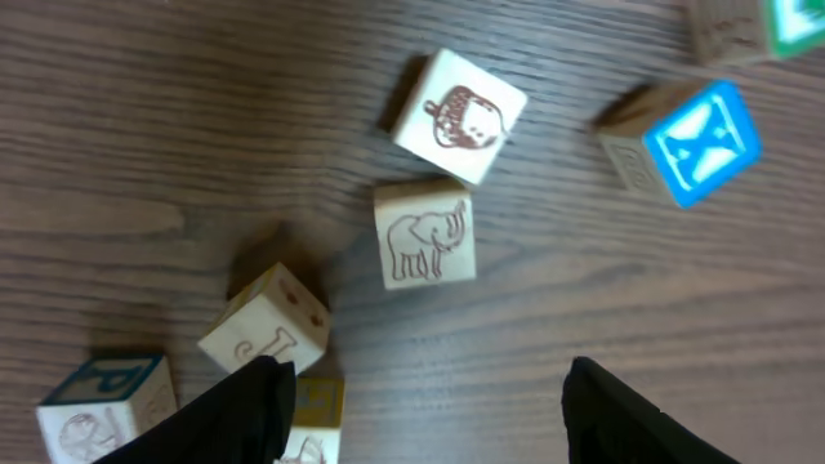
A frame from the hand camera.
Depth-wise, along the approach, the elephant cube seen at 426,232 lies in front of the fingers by 5.0 centimeters.
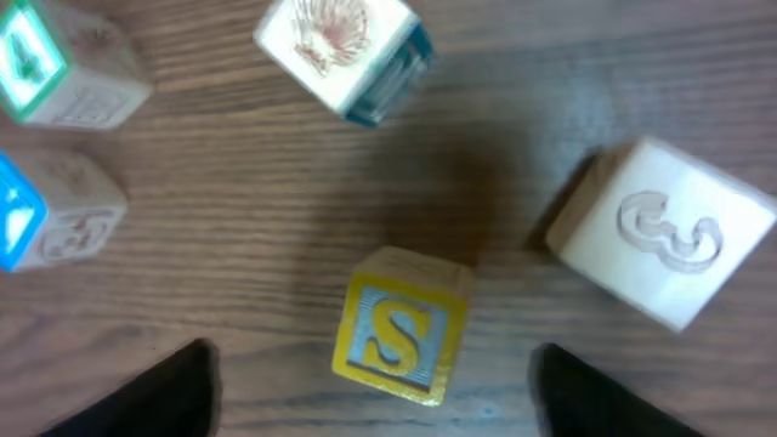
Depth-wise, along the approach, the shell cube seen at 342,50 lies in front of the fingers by 3.3 centimeters.
